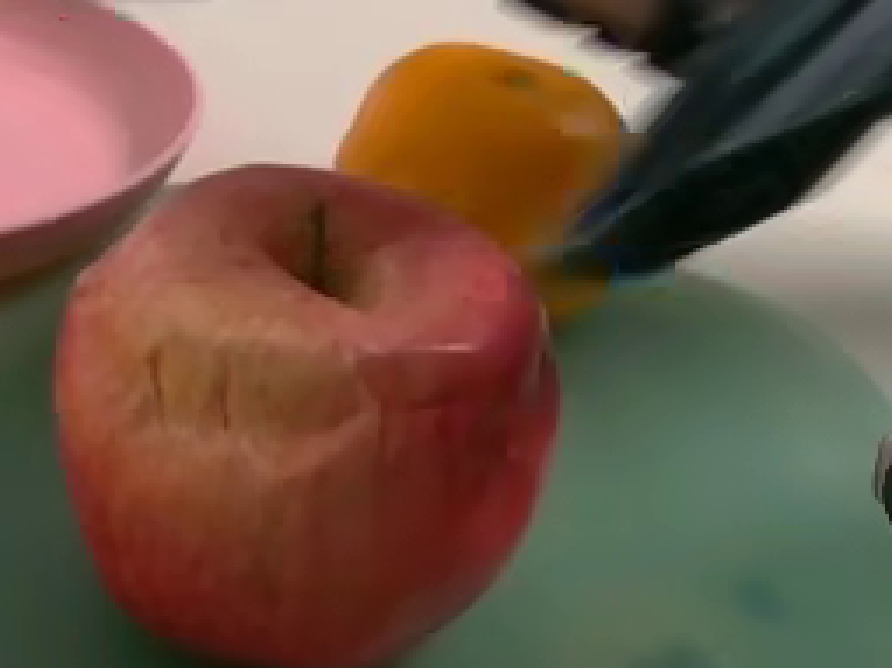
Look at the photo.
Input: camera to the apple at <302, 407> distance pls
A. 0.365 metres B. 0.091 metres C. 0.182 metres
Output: C
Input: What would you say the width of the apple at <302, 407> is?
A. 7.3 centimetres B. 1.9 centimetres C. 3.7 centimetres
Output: A
